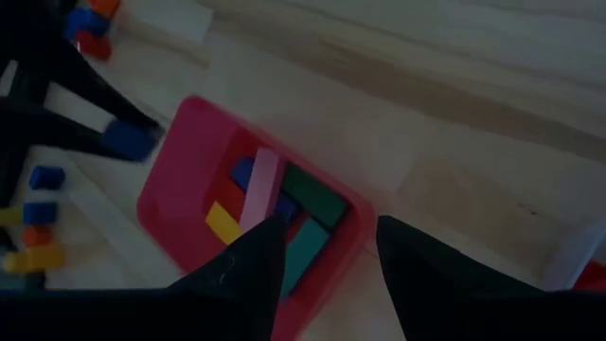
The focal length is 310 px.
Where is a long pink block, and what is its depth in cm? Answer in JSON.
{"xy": [268, 169], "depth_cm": 27.0}
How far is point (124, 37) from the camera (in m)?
0.419
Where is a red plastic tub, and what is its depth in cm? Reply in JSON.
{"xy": [211, 137], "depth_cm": 32.1}
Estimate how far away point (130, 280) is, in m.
0.377
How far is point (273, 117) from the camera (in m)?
0.297
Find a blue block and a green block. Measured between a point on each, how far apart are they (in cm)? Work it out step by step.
Blue block: pixel (47, 179), depth ≈ 44.6 cm
Green block: pixel (320, 202), depth ≈ 25.6 cm
Offset in the image plane ≈ 39.1 cm
Depth offset = 44.6 - 25.6 = 19.0 cm
Distance = √(offset in the image plane² + depth offset²) = √(39.1² + 19.0²) = 43.5 cm
